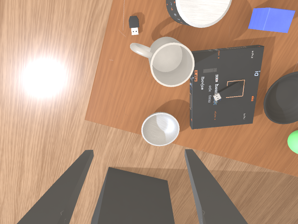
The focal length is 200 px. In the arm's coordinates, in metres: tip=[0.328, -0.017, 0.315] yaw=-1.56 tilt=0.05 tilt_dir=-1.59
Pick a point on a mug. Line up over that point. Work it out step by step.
Mug: at (167, 60)
Going straight down, the gripper lands at: (138, 67)
Gap right in the image ~ 0.056 m
Gap up in the image ~ 0.013 m
Image right, in the arm's axes = (cos(yaw), sin(yaw)) = (cos(-1.56), sin(-1.56)) = (0.011, -1.000)
Image up, in the arm's axes = (-sin(yaw), cos(yaw)) = (1.000, 0.011)
Move = gap right * image right + gap up * image up = 0.056 * (0.011, -1.000) + 0.013 * (1.000, 0.011) = (0.014, -0.056) m
Target = tip + move = (0.328, -0.017) + (0.014, -0.056) = (0.342, -0.073) m
Distance to move = sqrt(0.014**2 + (-0.056)**2) = 0.058 m
Lined up already (within 0.02 m)? 0.058 >= 0.02, so no
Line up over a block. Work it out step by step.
Block: at (271, 19)
Going straight down, the gripper lands at: (138, 67)
Gap right in the image ~ 0.216 m
Gap up in the image ~ 0.086 m
Image right, in the arm's axes = (cos(yaw), sin(yaw)) = (cos(-1.56), sin(-1.56)) = (0.011, -1.000)
Image up, in the arm's axes = (-sin(yaw), cos(yaw)) = (1.000, 0.011)
Move = gap right * image right + gap up * image up = 0.216 * (0.011, -1.000) + 0.086 * (1.000, 0.011) = (0.088, -0.215) m
Target = tip + move = (0.328, -0.017) + (0.088, -0.215) = (0.416, -0.232) m
Distance to move = sqrt(0.088**2 + (-0.215)**2) = 0.232 m
Lined up already (within 0.02 m)? 0.232 >= 0.02, so no
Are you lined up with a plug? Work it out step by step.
Plug: at (134, 24)
Going straight down, the gripper lands at: (138, 67)
Gap right in the image ~ -0.005 m
Gap up in the image ~ 0.079 m
Image right, in the arm's axes = (cos(yaw), sin(yaw)) = (cos(-1.56), sin(-1.56)) = (0.011, -1.000)
Image up, in the arm's axes = (-sin(yaw), cos(yaw)) = (1.000, 0.011)
Move = gap right * image right + gap up * image up = -0.005 * (0.011, -1.000) + 0.079 * (1.000, 0.011) = (0.079, 0.006) m
Target = tip + move = (0.328, -0.017) + (0.079, 0.006) = (0.407, -0.011) m
Distance to move = sqrt(0.079**2 + 0.006**2) = 0.079 m
Lined up (within 0.02 m)? 0.079 >= 0.02, so no
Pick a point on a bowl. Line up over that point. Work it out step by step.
Bowl: at (160, 129)
Going straight down, the gripper lands at: (138, 67)
Gap right in the image ~ 0.045 m
Gap up in the image ~ -0.138 m
Image right, in the arm's axes = (cos(yaw), sin(yaw)) = (cos(-1.56), sin(-1.56)) = (0.011, -1.000)
Image up, in the arm's axes = (-sin(yaw), cos(yaw)) = (1.000, 0.011)
Move = gap right * image right + gap up * image up = 0.045 * (0.011, -1.000) + (-0.138) * (1.000, 0.011) = (-0.138, -0.047) m
Target = tip + move = (0.328, -0.017) + (-0.138, -0.047) = (0.190, -0.064) m
Distance to move = sqrt((-0.138)**2 + (-0.047)**2) = 0.146 m
Lined up already (within 0.02 m)? 0.146 >= 0.02, so no
